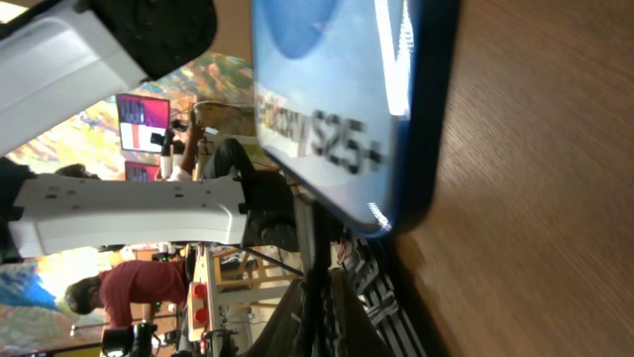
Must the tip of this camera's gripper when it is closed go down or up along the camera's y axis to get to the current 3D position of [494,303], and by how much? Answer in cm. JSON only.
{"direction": "down", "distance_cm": 6.9}

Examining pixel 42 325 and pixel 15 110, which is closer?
pixel 15 110

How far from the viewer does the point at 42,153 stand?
208.2 centimetres

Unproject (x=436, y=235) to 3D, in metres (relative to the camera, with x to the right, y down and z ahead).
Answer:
(0.123, 0.058, 0.322)

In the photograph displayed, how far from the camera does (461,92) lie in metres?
0.302

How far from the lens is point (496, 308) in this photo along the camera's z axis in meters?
0.261

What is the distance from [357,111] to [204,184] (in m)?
0.323

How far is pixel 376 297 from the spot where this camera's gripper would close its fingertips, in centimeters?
29.4

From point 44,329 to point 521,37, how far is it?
173.52 inches

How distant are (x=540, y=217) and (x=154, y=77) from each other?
293 mm

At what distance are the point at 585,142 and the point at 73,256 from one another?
3.646 m

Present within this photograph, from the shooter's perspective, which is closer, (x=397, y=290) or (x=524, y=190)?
(x=524, y=190)

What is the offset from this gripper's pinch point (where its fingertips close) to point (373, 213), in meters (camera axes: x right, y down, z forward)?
(0.009, -0.030, -0.047)

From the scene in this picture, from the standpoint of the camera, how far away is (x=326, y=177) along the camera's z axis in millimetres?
61

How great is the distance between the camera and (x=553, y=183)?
22.7 cm

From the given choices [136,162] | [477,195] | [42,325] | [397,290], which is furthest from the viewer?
[42,325]

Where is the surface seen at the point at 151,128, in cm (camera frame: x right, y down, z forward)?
(-106.8, -32.3, 209.9)

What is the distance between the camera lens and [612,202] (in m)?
0.197

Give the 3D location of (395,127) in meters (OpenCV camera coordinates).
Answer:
(0.011, -0.007, 0.042)

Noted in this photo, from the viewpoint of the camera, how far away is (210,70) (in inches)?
80.17

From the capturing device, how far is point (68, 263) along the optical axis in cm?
291.1

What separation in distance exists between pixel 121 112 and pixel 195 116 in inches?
17.80

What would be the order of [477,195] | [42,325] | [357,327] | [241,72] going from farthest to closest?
1. [42,325]
2. [241,72]
3. [477,195]
4. [357,327]

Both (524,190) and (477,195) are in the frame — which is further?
(477,195)

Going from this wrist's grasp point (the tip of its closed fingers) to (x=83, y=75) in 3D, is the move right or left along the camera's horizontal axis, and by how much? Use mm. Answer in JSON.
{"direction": "left", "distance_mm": 152}

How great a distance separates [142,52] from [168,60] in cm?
1.6

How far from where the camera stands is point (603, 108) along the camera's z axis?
0.203 metres
